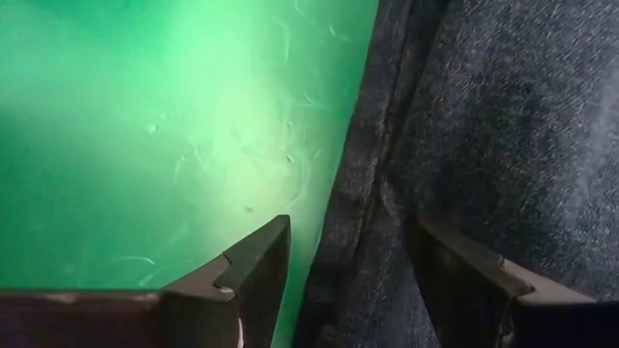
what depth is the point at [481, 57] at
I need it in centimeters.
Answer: about 11 cm
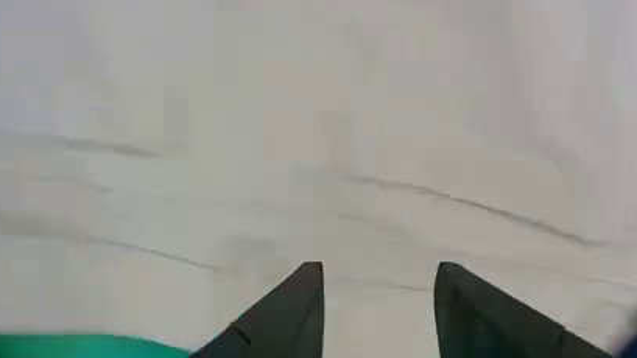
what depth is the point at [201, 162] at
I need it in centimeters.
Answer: about 27 cm
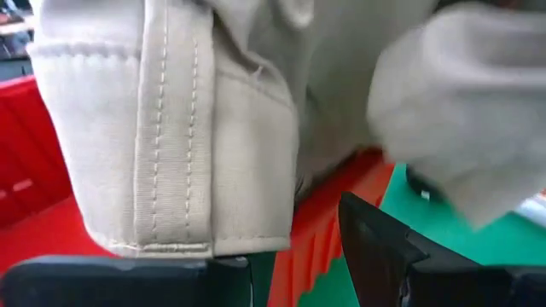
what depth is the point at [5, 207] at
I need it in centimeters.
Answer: about 42 cm
